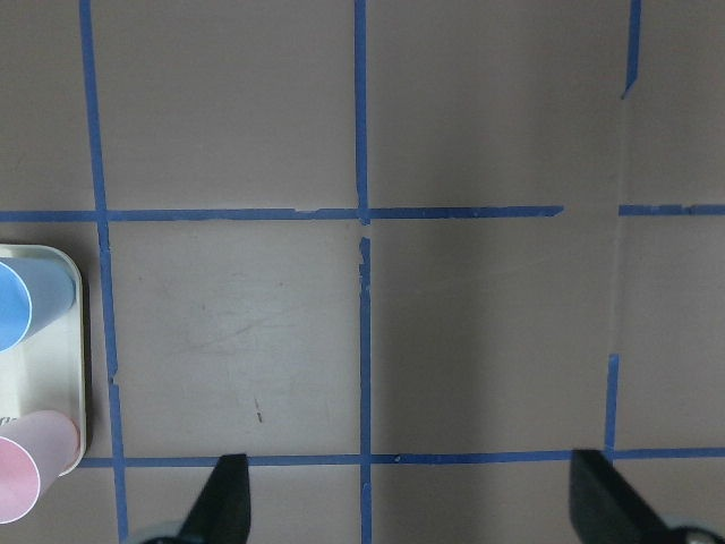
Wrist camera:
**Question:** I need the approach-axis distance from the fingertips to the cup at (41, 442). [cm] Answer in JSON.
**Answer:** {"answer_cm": 27.3}

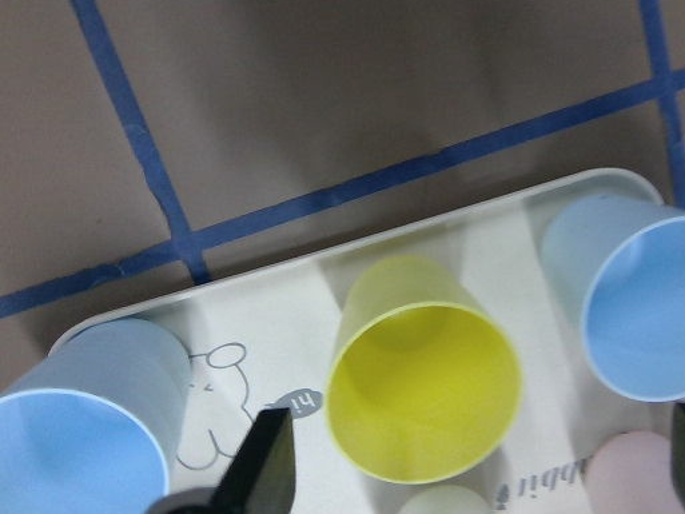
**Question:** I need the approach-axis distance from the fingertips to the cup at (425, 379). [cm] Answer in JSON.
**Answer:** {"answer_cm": 11.6}

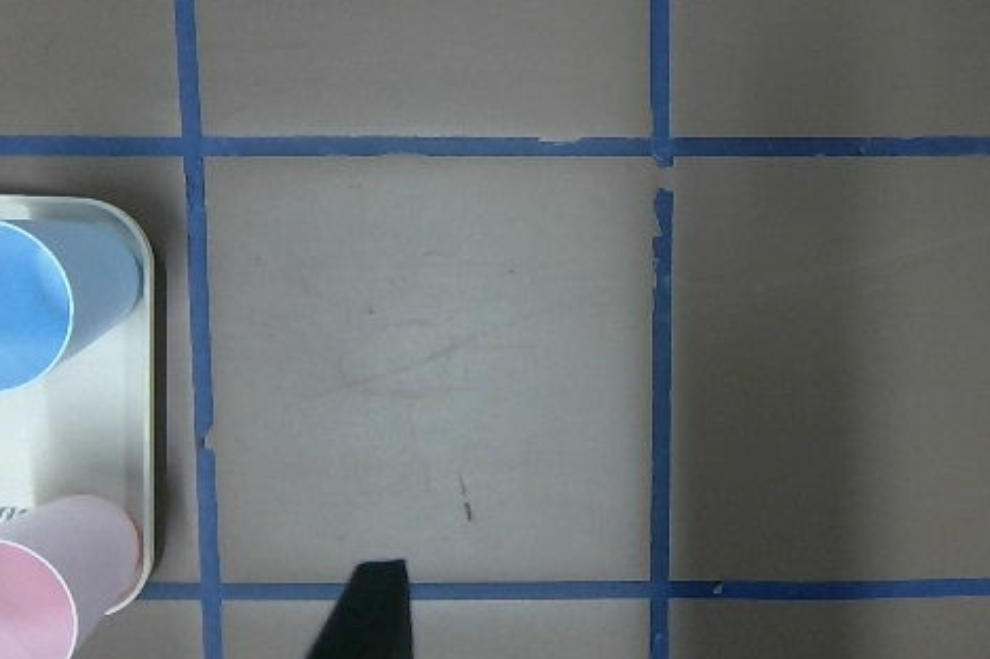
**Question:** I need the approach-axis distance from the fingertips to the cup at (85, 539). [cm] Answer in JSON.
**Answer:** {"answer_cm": 29.8}

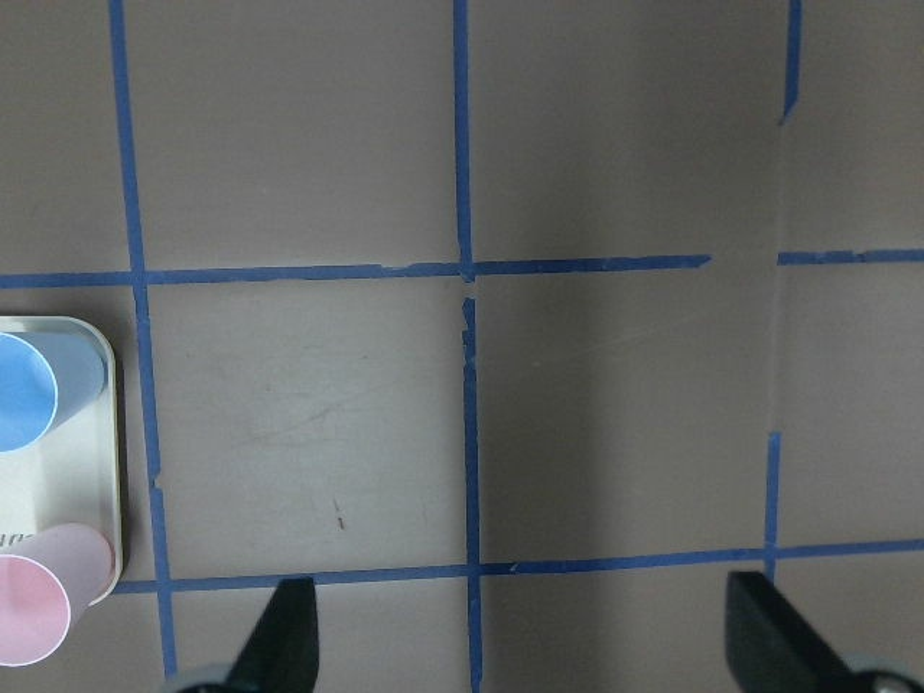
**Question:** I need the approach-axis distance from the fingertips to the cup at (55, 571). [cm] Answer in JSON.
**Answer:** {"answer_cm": 26.0}

